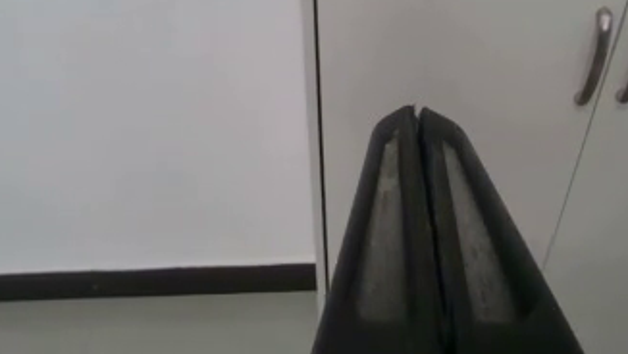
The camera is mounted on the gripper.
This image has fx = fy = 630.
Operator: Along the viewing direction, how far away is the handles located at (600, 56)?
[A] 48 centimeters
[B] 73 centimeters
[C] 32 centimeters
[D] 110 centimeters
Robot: [A]
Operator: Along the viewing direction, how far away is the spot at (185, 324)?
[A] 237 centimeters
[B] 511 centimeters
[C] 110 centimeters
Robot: [C]
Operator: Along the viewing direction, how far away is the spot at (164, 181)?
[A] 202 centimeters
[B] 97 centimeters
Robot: [B]
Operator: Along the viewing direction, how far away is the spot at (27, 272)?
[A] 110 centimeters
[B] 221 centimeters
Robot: [A]
